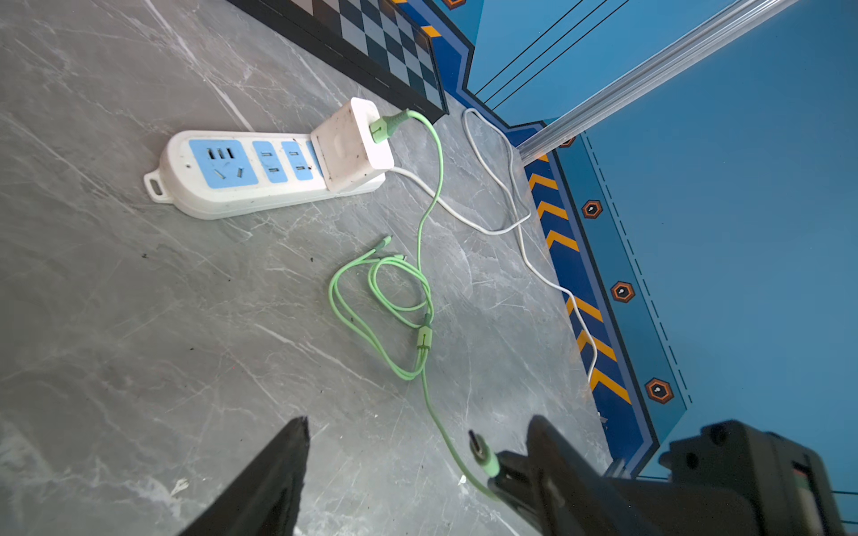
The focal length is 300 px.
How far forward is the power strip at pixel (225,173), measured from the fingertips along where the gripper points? 148 mm
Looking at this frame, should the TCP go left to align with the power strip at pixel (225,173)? yes
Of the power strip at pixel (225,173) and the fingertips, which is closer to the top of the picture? the power strip at pixel (225,173)
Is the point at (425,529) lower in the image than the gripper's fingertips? yes
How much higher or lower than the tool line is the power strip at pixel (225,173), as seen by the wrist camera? up: 46 mm
